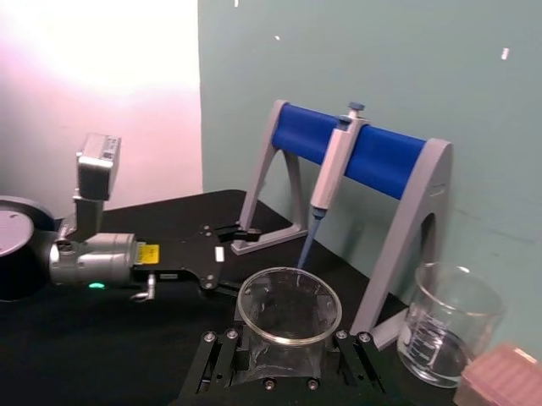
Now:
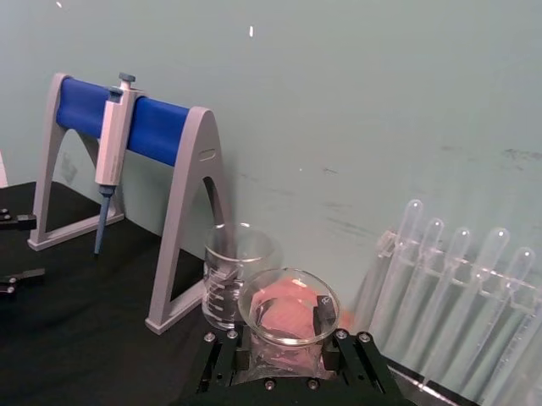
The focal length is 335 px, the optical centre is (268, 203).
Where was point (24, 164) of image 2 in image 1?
[219, 173]
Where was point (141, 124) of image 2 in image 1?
[362, 152]
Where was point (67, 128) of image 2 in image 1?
[278, 149]
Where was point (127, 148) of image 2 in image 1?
[344, 174]
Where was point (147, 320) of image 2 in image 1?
hidden
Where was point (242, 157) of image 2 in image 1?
[464, 192]
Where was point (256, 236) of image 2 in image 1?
[475, 285]
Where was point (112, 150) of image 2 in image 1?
[332, 176]
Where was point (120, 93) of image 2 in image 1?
[349, 121]
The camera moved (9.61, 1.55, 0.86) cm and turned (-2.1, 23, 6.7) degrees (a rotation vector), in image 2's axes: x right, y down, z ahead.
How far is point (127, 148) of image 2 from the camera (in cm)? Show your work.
Same point in image 1: (344, 174)
Lens distortion: small
Corrected for the turn = (344, 174) rotated by (2.1, -23, -6.7) degrees = (203, 161)
Disparity in x = 203 - 127 = 76 px
Pixels from centre = 203 - 268 = -65 px
Depth = (focal length · move right - pixels from centre · move ahead) / disparity = (335 · 9.61 - (-65) · 0.86) / 76 = (3219.35 - (-55.9)) / 76 = 3275.25 / 76 = 43.1 cm
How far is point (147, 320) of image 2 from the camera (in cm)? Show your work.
Same point in image 1: hidden, so can't triangulate
Depth ≈ 42.1 cm
